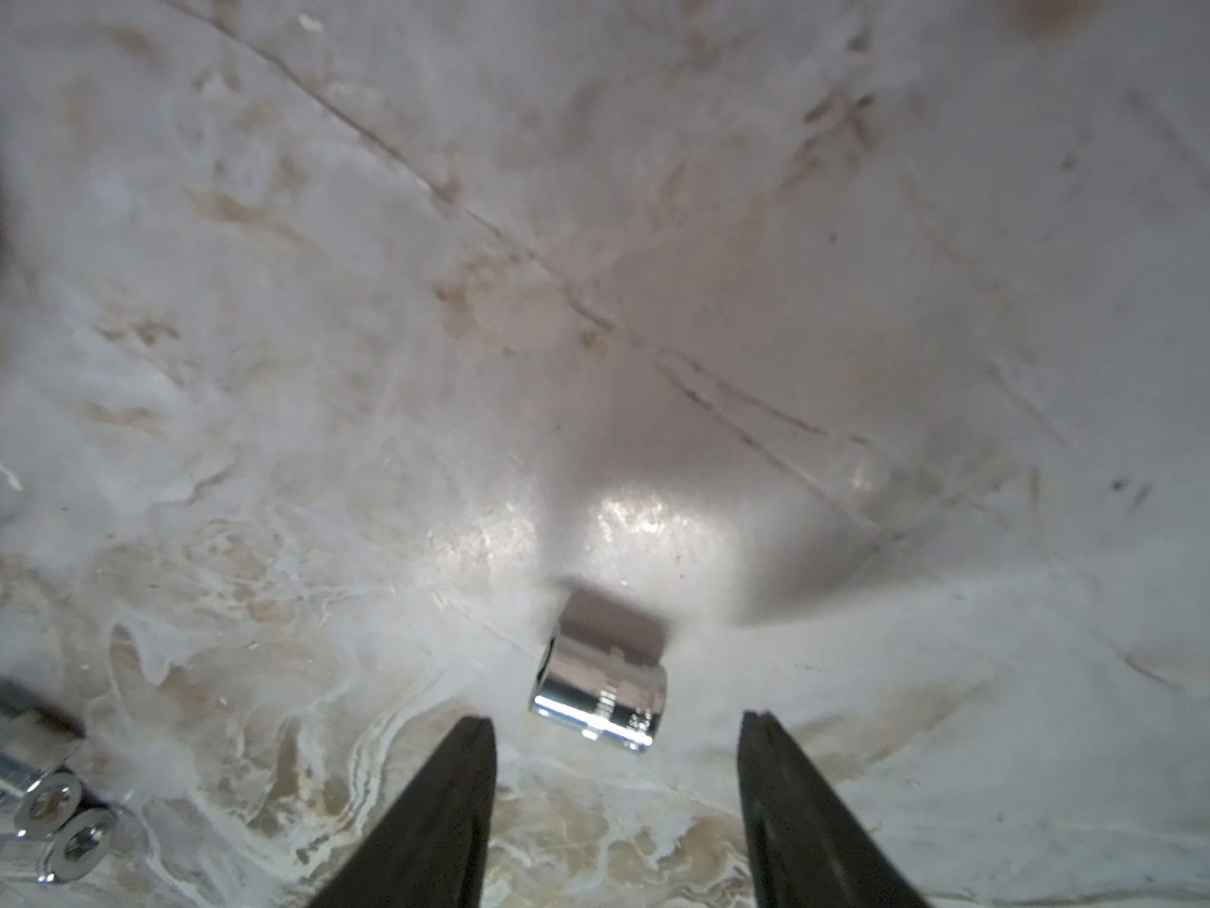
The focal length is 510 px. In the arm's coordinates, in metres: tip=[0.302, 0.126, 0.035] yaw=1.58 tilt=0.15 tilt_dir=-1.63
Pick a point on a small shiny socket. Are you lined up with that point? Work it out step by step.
Small shiny socket: pixel (597, 691)
Where the gripper would land: (628, 703)
Error right in the picture ≈ -0.006 m
Error up in the picture ≈ 0.003 m
Picture right, in the arm's axes = (cos(yaw), sin(yaw)) = (cos(1.58), sin(1.58)) = (-0.009, 1.000)
Picture up, in the arm's axes = (-sin(yaw), cos(yaw)) = (-1.000, -0.009)
Move = error right × picture right + error up × picture up = -0.006 × (-0.009, 1.000) + 0.003 × (-1.000, -0.009) = (-0.003, -0.006) m
Goal = tip + move = (0.302, 0.126) + (-0.003, -0.006) = (0.299, 0.120) m
Distance to move = √((-0.003)² + (-0.006)²) = 0.007 m
Lined up (within 0.02 m)? 0.007 < 0.02, so yes
